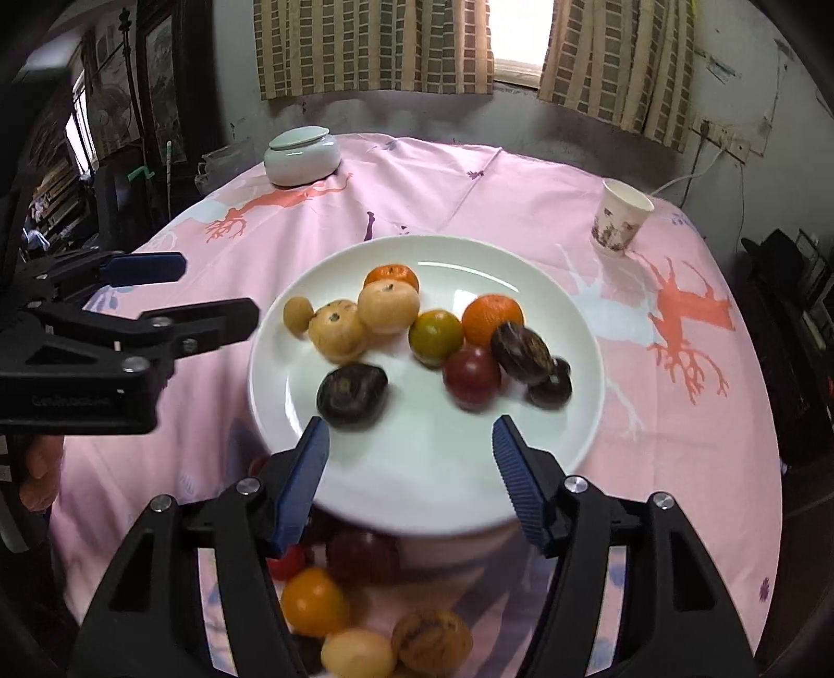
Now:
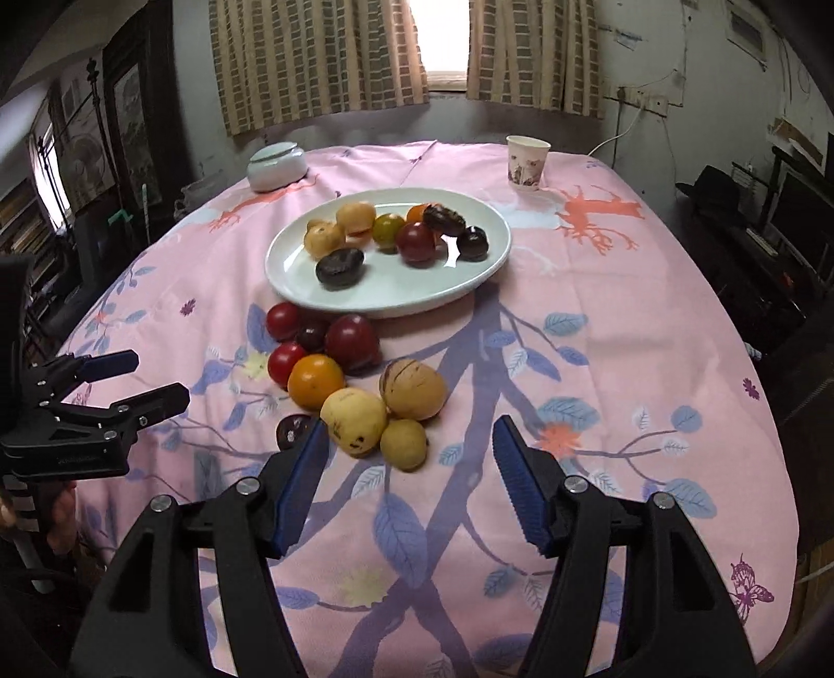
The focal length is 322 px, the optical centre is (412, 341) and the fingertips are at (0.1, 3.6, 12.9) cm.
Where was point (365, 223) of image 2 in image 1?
[401, 325]
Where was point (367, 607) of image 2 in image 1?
out of view
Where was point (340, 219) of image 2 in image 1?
[363, 312]
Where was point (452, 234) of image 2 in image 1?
[528, 382]
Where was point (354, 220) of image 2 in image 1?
[384, 320]
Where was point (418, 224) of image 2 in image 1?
[482, 353]
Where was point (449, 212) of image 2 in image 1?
[531, 343]
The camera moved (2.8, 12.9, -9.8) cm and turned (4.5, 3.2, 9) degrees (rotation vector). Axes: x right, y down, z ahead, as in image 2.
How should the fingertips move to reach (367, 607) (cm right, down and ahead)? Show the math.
Match in image 1: out of view, so can't triangulate
Estimated depth ≈ 11.6 cm
Right of the camera ≈ -2.2 cm
Down from the camera ≈ 13.1 cm
Offset = (right, down, depth) - fingertips = (-2.2, 13.1, 11.6) - (0.1, 3.6, 12.9) = (-2.3, 9.5, -1.3) cm
Is that point where the fingertips would close? no
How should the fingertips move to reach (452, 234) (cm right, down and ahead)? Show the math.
Match in image 1: (528, 382)
Lens distortion: small
Without the rotation = (528, 382) rotated by (-4.5, -3.2, -9) degrees = (516, 390)
Shift in y = 390 - 234 = 156 px
Pixels from centre = 390 - 341 = 49 px
Depth = (focal length × move down - pixels from centre × move ahead) / shift = (322 × 12.9 - 49 × (-9.8)) / 156 = (4153.8 - (-480.2)) / 156 = 4634 / 156 = 29.7 cm
Right of the camera ≈ 3.8 cm
Down from the camera ≈ -10.3 cm
Offset = (right, down, depth) - fingertips = (3.8, -10.3, 29.7) - (0.1, 3.6, 12.9) = (3.7, -13.9, 16.8) cm
Is that point where the fingertips would close? no
